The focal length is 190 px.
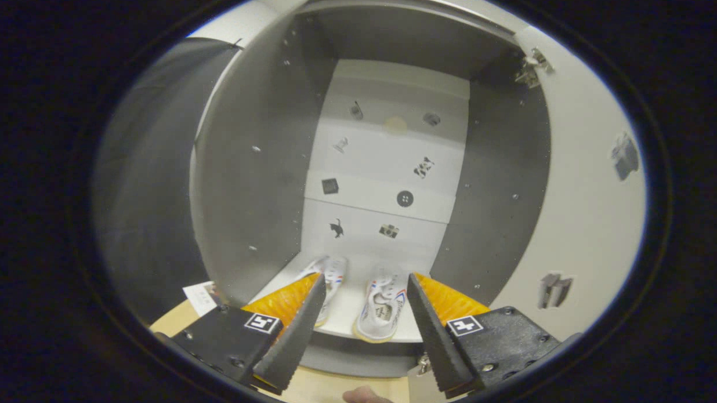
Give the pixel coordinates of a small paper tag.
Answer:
[201,297]

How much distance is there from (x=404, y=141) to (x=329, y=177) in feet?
0.61

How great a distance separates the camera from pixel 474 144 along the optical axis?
0.32 m

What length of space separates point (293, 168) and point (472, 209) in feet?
1.13

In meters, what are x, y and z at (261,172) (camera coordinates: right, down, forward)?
(-0.138, -0.048, 0.245)

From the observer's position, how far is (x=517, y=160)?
18.9cm

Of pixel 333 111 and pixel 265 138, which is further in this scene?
pixel 333 111

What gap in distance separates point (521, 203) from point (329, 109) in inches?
16.48

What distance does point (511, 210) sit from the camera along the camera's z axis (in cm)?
19.4

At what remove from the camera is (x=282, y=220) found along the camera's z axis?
34.2 centimetres

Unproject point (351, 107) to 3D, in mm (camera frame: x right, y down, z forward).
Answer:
(-18, -243, 380)

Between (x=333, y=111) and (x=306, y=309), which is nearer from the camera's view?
(x=306, y=309)

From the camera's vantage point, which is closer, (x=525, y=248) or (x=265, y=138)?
(x=525, y=248)

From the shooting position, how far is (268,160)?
252 millimetres

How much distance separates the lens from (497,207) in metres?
0.23

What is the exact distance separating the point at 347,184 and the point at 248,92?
0.960 feet

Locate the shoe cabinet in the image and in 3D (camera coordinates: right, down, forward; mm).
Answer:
[268,166], at (-134, -61, 257)

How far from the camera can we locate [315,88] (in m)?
0.31

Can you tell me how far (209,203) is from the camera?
15.6 cm
